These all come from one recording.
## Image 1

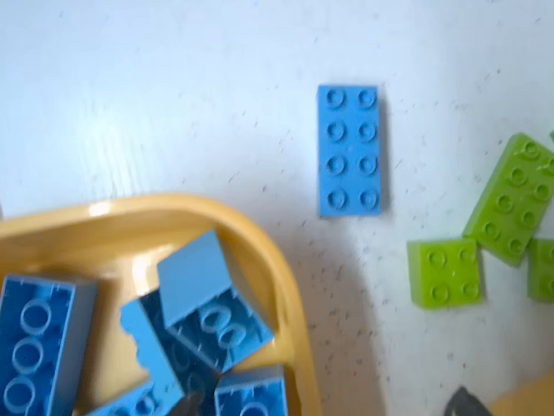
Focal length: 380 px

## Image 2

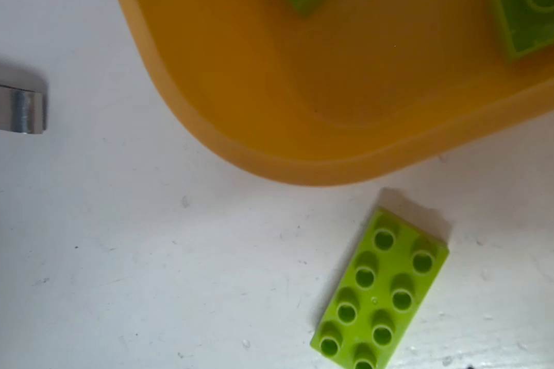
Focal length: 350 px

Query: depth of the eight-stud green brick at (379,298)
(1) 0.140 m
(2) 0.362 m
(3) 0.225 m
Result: 1
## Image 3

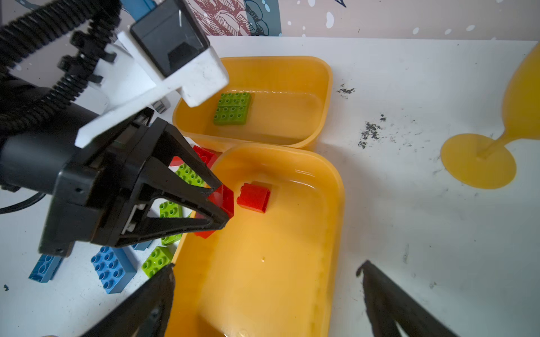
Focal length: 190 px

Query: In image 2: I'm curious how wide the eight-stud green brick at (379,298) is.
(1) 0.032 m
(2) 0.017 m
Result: 1
